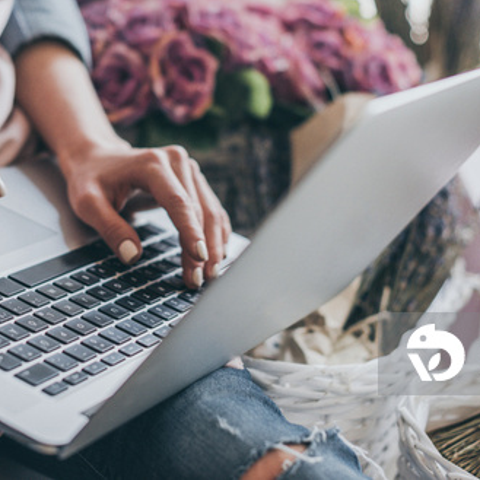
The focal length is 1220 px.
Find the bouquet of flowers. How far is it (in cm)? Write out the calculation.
Pixel: (228, 57)
Endpoints: (94, 48), (417, 66)
Size in pixels = √((417 − 94)² + (66 − 48)²) = 324 px
Physical size ≈ 28.4 cm
Distance from the camera = focal length × physical size ÷ size in pixels = 1220 × 28.4 ÷ 324 = 106.9 cm
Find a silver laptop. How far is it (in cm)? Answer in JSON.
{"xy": [104, 311], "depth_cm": 71.5}
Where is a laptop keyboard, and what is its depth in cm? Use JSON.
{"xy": [67, 311], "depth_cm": 70.5}
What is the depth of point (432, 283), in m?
0.958
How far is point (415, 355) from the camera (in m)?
0.841
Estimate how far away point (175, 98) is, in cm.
102.7
